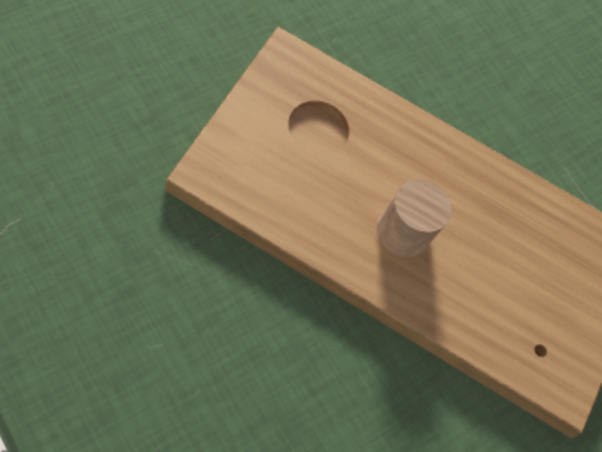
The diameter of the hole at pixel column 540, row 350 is 5 millimetres.
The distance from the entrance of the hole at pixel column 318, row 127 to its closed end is 4 millimetres.
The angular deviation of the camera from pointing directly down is 28°.
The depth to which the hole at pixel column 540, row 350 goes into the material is 6 millimetres.
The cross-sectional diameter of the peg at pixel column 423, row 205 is 20 millimetres.
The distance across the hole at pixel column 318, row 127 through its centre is 24 millimetres.
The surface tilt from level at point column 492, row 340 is 0°.
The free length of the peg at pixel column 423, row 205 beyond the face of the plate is 22 millimetres.
